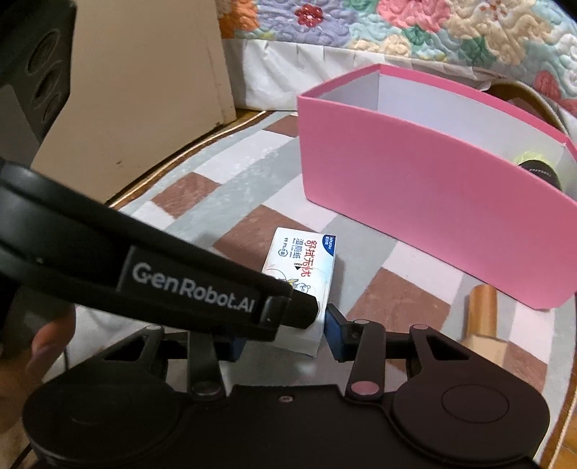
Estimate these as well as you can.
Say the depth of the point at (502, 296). Around 17 centimetres
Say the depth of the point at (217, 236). Around 25 centimetres
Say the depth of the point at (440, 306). Around 18 centimetres
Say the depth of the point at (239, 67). Around 40 centimetres
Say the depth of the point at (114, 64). Around 22 centimetres
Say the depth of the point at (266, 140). Around 36 centimetres
